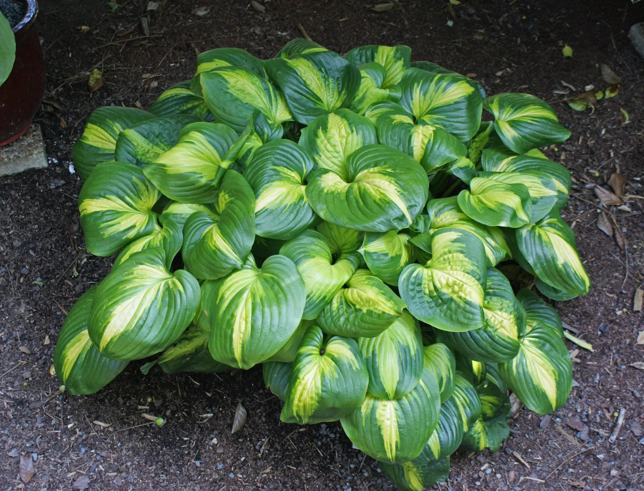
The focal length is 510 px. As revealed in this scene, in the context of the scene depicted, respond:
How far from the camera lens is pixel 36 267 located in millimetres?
2133

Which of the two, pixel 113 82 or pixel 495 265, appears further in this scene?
pixel 113 82

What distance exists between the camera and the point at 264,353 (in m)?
1.34

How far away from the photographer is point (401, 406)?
1.46 meters

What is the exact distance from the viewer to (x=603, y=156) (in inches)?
94.3

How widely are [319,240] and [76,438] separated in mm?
1171

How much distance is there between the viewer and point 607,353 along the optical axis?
2.05 meters

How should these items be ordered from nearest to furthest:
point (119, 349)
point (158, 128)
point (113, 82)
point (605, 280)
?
point (119, 349), point (158, 128), point (605, 280), point (113, 82)

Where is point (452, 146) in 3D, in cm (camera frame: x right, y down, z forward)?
(43, -32, 165)

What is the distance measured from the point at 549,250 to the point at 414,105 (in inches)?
27.4

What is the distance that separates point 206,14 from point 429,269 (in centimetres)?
205

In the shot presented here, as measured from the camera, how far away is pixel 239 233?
1.41 metres

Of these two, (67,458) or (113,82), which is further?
(113,82)

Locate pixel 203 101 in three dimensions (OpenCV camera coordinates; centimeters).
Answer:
(-45, -54, 192)

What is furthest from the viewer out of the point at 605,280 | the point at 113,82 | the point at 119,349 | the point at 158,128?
the point at 113,82

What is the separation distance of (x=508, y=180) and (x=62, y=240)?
71.8 inches

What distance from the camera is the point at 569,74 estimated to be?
2.58m

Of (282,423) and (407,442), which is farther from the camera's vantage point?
(282,423)

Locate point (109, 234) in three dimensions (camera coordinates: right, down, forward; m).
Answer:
(-0.66, -0.03, 1.58)

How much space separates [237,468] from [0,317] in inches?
44.4

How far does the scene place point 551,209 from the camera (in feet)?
5.68

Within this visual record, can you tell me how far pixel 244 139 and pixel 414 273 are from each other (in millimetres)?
643

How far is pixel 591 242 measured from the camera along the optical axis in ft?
7.36
